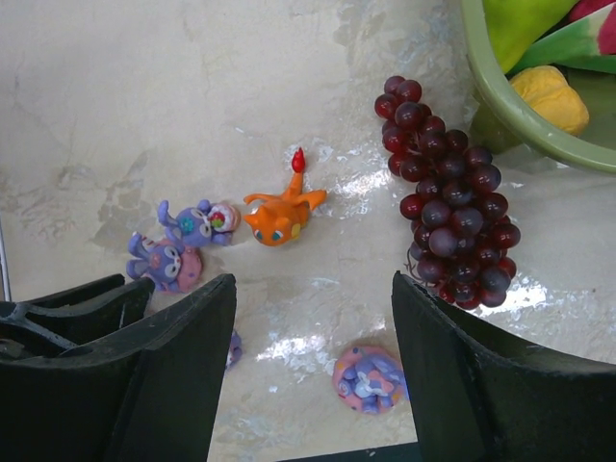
Still short of the orange toy after the jaws advance 25 cm straight ahead?
Answer:
No
How much more must the gripper move forward for its fingers to be level with the small purple plastic bunny figurine @ (159, 262) (cm)? Roughly is fine.
Answer:
11 cm
distance left right from fingers to the orange toy (cm)? Roughly is fine.
Answer:
Left 3 cm
sideways move needed to align with the small purple plastic bunny figurine @ (159, 262) (cm)? Roughly is fine.
Answer:
Left 14 cm
